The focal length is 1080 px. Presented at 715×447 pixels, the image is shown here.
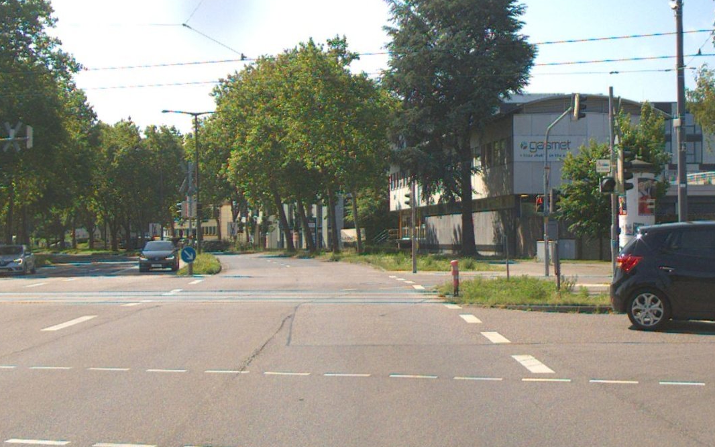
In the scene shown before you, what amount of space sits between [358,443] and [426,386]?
296 centimetres

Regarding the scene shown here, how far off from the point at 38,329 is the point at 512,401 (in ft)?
34.0

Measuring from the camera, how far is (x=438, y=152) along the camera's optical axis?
2559 inches

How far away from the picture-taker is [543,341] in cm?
1479

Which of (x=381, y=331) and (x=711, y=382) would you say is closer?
(x=711, y=382)

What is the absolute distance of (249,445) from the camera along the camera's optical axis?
25.6ft

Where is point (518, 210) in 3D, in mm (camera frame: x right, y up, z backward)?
(10154, 807, -67902)

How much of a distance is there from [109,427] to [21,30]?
190 ft

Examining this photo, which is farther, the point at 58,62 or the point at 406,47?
the point at 406,47

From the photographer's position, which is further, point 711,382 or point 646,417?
point 711,382

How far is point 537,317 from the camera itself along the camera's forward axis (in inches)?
728

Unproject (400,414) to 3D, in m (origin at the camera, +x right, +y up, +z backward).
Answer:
(0.36, -1.52, -9.05)

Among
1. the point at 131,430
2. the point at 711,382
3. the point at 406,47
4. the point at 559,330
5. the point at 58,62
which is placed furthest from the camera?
the point at 406,47

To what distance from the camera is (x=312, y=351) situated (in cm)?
1386

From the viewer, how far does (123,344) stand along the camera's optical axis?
590 inches

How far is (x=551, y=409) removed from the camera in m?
9.20

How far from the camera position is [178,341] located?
15499 mm

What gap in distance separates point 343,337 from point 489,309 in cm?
524

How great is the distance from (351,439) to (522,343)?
7022mm

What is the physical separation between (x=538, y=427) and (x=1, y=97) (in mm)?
53972

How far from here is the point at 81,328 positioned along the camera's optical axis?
17.8 metres

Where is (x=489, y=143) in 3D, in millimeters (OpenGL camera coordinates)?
(8871, 5097, -71992)

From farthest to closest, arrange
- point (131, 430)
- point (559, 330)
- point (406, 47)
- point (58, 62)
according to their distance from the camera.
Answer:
point (406, 47) → point (58, 62) → point (559, 330) → point (131, 430)
